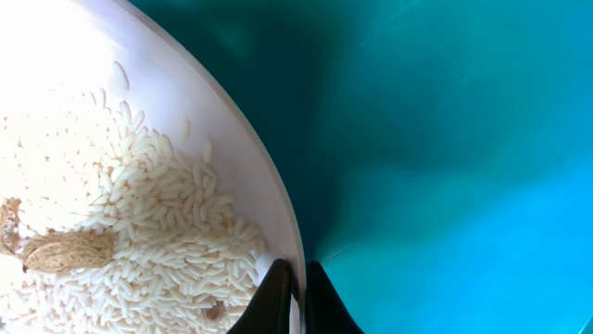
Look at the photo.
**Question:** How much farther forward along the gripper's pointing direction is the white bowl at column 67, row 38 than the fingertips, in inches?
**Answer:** 0.5

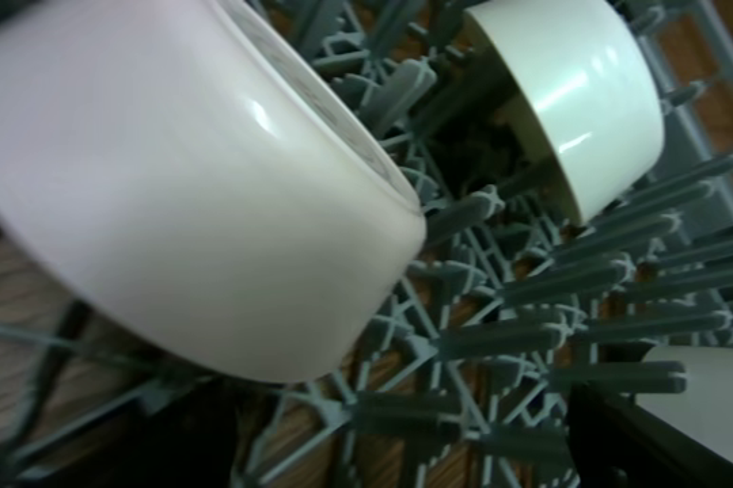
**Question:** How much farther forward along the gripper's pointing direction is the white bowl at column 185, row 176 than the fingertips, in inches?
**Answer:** 0.3

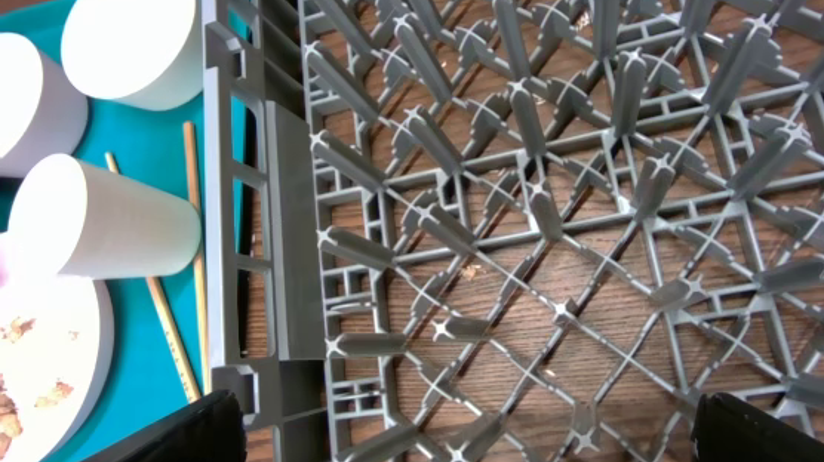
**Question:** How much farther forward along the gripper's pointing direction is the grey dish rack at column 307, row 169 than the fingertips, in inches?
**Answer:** 9.5

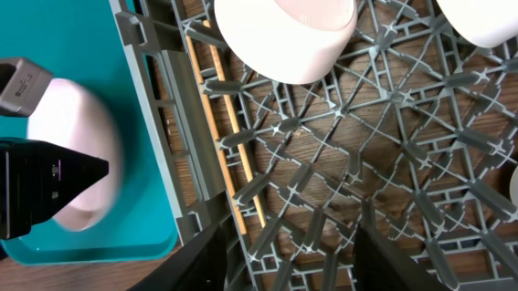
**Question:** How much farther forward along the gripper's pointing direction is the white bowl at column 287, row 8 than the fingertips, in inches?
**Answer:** 5.9

